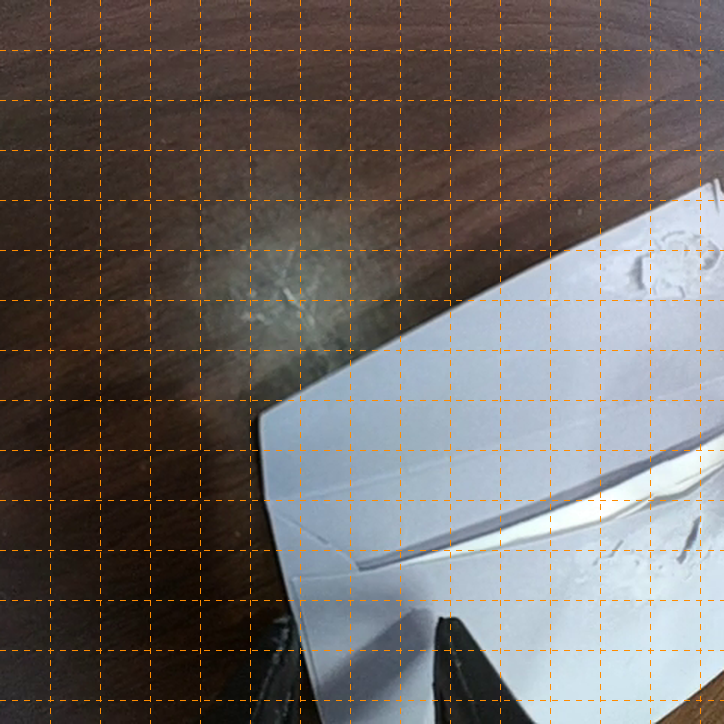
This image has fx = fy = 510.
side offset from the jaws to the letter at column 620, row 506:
7 cm right
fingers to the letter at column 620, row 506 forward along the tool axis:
3 cm
